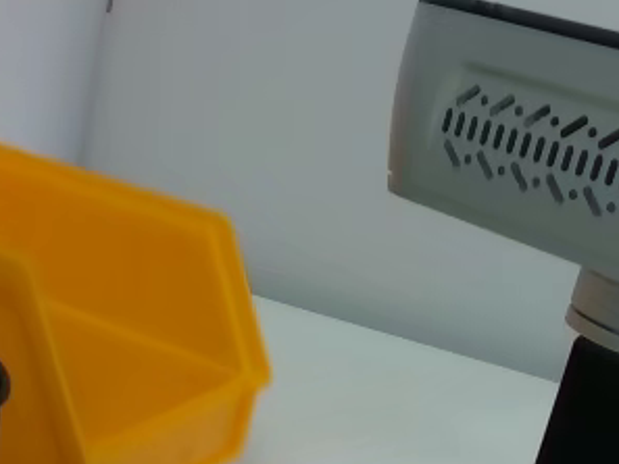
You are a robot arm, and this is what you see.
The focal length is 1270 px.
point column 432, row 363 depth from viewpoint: 79.3 cm
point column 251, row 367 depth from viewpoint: 51.7 cm
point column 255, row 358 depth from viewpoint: 51.9 cm
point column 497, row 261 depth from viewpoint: 84.1 cm
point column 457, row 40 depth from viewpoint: 26.5 cm
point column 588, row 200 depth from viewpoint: 25.3 cm
